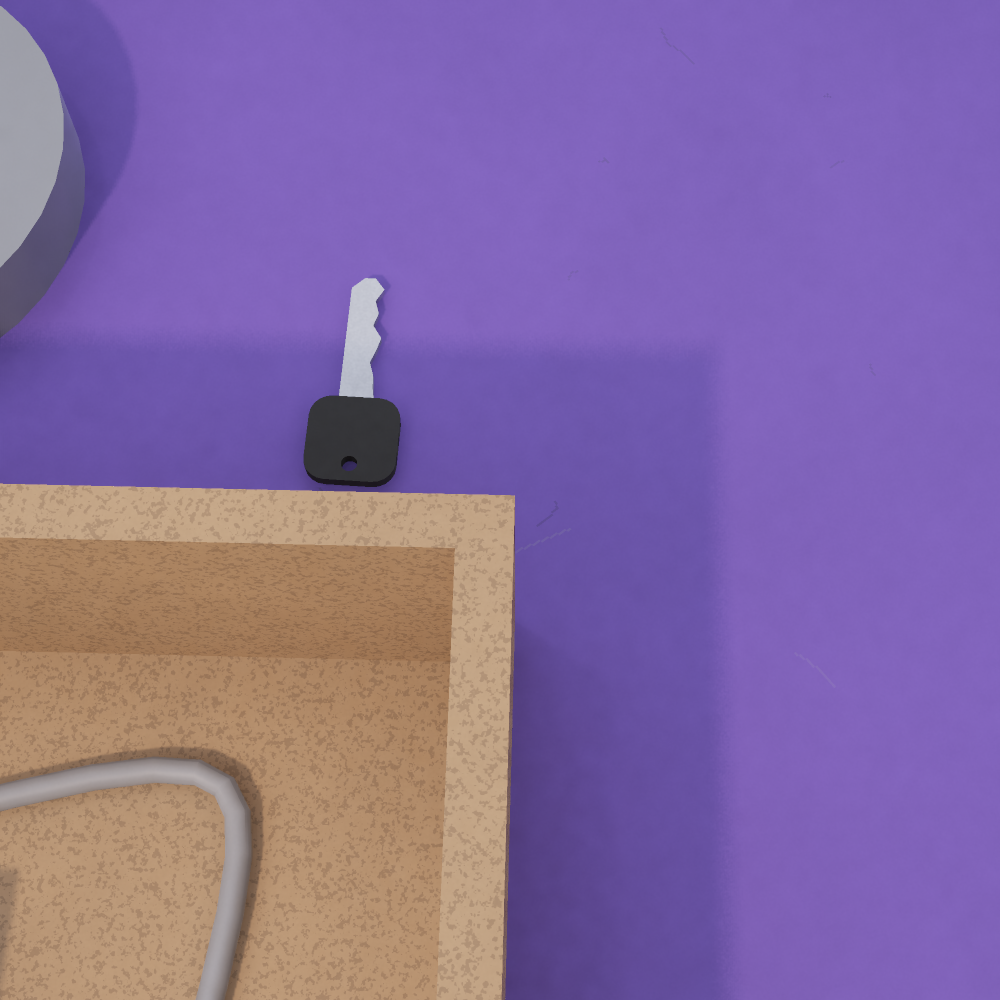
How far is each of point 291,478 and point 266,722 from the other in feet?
0.20

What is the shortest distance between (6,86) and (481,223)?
0.409 ft

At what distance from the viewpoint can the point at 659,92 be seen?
47.7 cm

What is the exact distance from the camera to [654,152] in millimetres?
469

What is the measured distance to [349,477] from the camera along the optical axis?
430mm

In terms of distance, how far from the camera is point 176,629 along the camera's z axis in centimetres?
39.6

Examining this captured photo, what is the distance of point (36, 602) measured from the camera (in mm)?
382

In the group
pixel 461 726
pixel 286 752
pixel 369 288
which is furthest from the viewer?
pixel 369 288

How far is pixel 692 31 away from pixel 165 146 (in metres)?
0.14

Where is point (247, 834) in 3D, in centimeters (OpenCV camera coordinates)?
(-5.5, 7.4, 39.2)

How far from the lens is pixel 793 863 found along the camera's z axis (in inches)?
15.59

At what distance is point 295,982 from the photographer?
38.4 centimetres

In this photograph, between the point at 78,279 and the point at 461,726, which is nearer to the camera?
the point at 461,726

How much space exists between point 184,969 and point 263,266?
0.18 metres

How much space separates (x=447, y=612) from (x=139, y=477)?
9.8 centimetres

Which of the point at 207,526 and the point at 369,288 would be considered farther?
the point at 369,288

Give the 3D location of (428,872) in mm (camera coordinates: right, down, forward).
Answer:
(-16, 82, 393)

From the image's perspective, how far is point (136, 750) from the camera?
1.326 ft

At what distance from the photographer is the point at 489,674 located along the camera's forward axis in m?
0.34

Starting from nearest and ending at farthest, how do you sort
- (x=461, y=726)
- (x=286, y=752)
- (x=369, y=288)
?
1. (x=461, y=726)
2. (x=286, y=752)
3. (x=369, y=288)

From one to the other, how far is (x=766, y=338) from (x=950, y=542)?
0.225 ft

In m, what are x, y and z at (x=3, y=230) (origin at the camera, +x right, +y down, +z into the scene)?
(-0.121, -0.066, 0.434)
